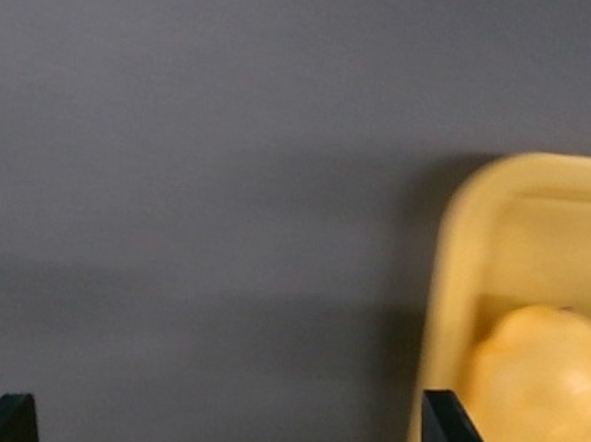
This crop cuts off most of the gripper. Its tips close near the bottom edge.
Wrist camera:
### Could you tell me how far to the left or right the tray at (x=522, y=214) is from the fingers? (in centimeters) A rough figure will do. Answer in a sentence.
Laterally, the tray at (x=522, y=214) lies away from the gripper tips by 12 cm to the right.

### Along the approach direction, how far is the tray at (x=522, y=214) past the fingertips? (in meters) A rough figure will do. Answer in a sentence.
The gripper's remaining advance to be level with the tray at (x=522, y=214) is 0.12 m.

